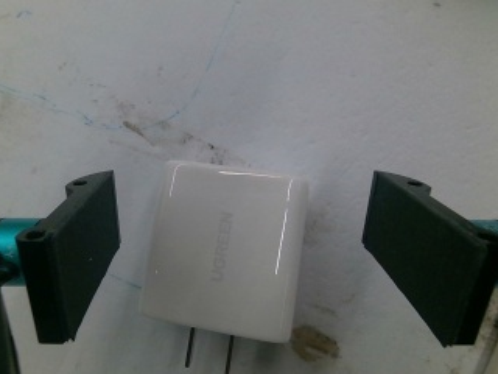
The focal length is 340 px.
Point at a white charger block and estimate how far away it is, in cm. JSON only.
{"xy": [221, 278], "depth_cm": 10.2}
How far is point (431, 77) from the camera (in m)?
0.129
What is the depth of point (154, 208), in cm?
13.4
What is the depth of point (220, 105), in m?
0.137
